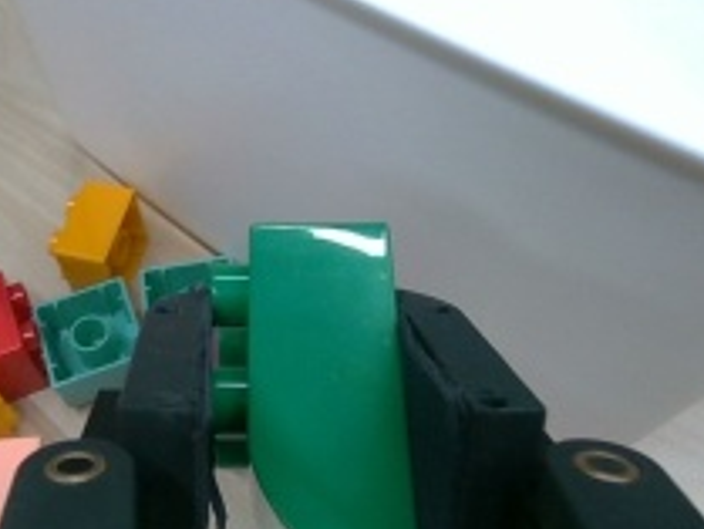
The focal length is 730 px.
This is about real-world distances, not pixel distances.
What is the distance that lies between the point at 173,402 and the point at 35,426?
18.5cm

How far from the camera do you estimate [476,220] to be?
0.507 feet

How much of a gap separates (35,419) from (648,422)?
18.2 centimetres

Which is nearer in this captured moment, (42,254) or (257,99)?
(257,99)

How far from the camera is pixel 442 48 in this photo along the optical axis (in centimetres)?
12.5

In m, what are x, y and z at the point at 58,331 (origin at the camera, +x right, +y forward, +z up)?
(-0.100, 0.237, -0.023)

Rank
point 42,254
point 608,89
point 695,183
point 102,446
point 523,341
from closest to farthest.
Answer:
1. point 102,446
2. point 695,183
3. point 523,341
4. point 42,254
5. point 608,89

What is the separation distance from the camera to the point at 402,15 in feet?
0.41

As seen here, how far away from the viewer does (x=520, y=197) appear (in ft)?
0.46

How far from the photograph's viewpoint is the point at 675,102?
1.015ft

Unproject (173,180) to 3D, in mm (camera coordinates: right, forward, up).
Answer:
(-60, 241, 28)

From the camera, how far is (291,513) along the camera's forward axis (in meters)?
0.09

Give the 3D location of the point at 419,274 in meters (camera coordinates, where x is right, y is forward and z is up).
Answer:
(0.016, 0.186, -0.003)

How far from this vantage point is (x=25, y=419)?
23.0cm

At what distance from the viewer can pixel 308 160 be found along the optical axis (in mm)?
177

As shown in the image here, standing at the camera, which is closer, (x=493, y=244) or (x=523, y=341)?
(x=493, y=244)

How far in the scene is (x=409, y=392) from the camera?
0.300 feet

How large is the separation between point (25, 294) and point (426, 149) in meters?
0.15

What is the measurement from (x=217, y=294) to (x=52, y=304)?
14.5 centimetres

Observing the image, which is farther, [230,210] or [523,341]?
[230,210]

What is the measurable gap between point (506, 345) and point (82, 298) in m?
0.14

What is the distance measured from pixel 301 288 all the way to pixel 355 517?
0.03 metres

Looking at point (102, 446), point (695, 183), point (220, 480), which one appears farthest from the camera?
point (220, 480)
